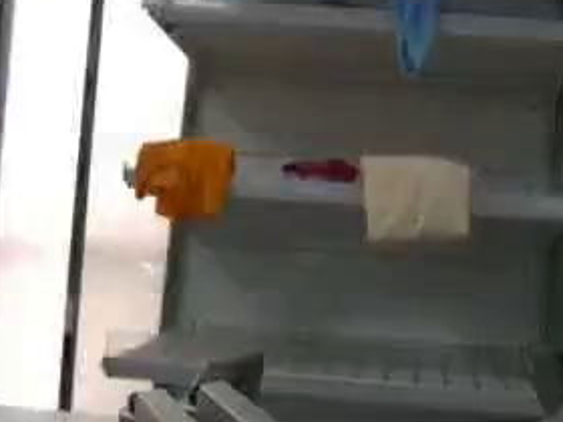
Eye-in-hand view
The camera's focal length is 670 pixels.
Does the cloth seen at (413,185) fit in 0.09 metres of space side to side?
no

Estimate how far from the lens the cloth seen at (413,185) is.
1236 millimetres

